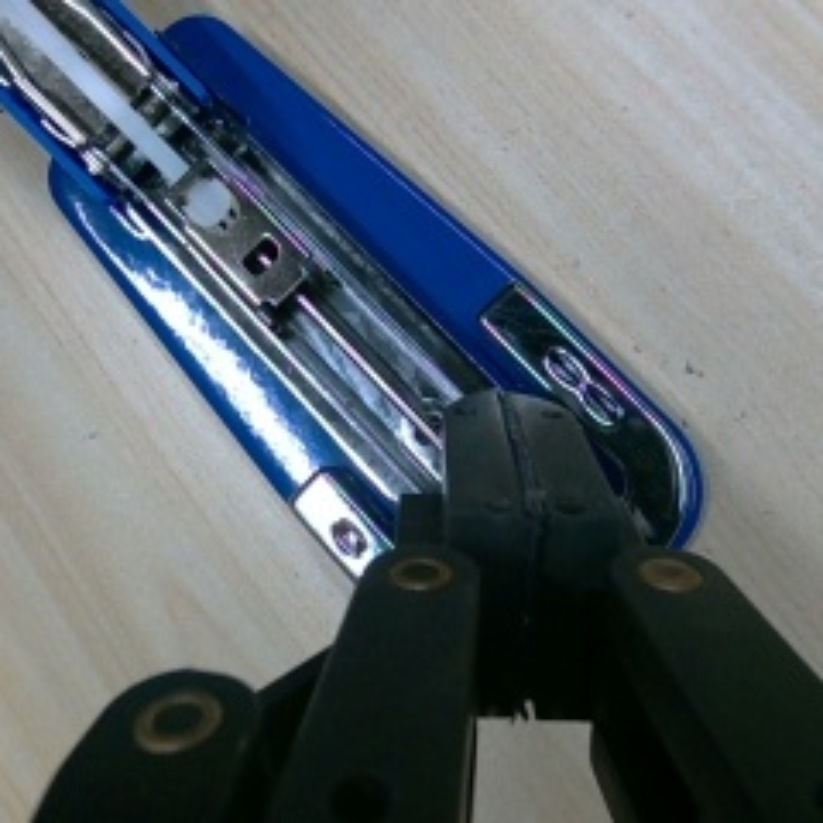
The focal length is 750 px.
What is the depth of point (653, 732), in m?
0.063
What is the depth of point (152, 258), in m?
0.140
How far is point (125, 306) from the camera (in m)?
0.148
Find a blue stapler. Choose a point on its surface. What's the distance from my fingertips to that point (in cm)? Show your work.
Where the fingertips would meet: at (497, 454), depth ≈ 11.2 cm
Blue stapler: at (330, 303), depth ≈ 13.2 cm
Ahead = object depth − fingertip depth = 13.2 − 11.2 = 2.0 cm
Right of the fingertips ≈ -2.8 cm
Down from the fingertips ≈ -2.5 cm
Distance = √(ahead² + right² + down²) = √(2.0² + (-2.8)² + (-2.5)²) = 4.3 cm
